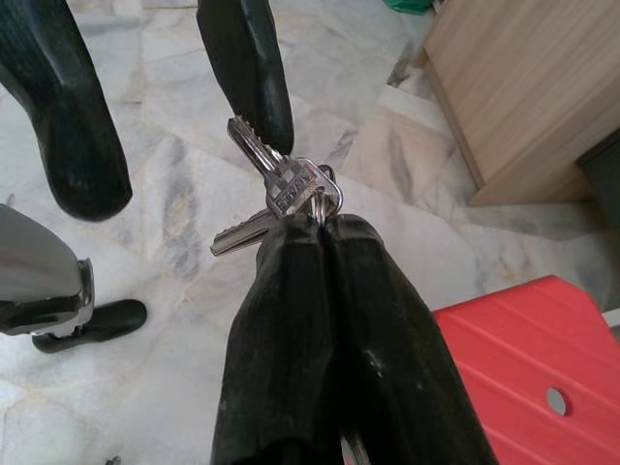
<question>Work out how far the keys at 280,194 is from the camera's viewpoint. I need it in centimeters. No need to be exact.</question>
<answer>10 centimeters</answer>
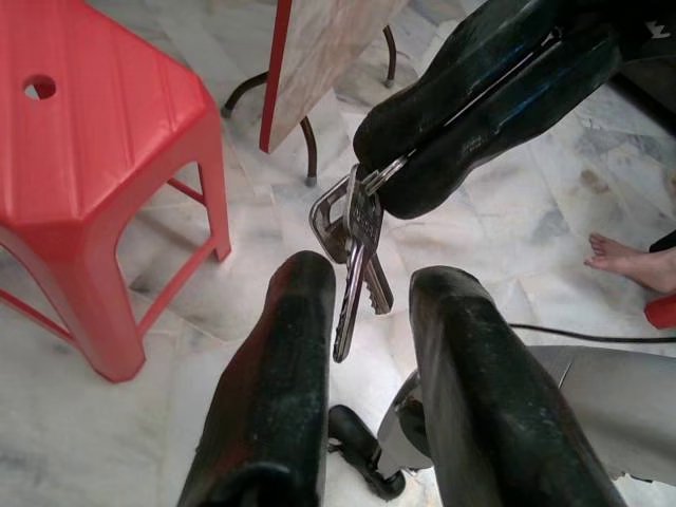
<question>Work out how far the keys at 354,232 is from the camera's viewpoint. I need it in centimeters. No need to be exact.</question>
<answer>11 centimeters</answer>
